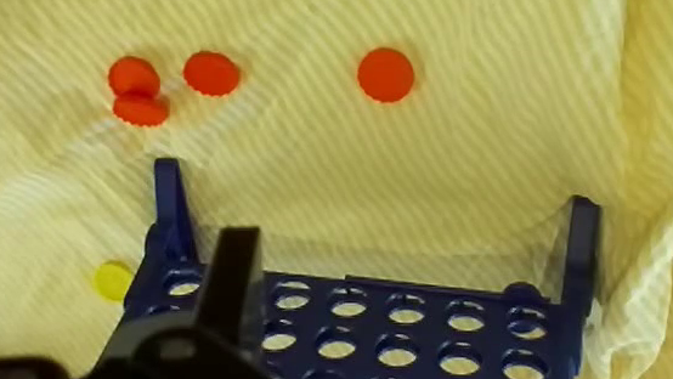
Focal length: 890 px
Estimate the distance from the camera to the lone chip @ <388, 74>. Use inches. Leave out the unit. -> 19.5
What depth would a depth sensor at the camera report for point <41, 277>? Use inches. Leave out the unit. -> 25.7
Depth reading at point <7, 235>? Use inches. Leave out the unit. -> 24.9
How long would a straight line from point <639, 153> to the lone chip @ <388, 74> be? Use inches. Leave out the unit. -> 5.5
Which of the two, point <531, 227> or point <639, 153>, is further from the camera? -> point <531, 227>
So how far away from us is point <554, 211> in this picture? Use inches. Leave out the unit. -> 20.7
Distance from point <635, 74> to point <554, 211>? Use inches. Leave out the unit. -> 4.2
What is the distance between the camera and point <635, 74>? Use inches. Leave out the unit. -> 17.8
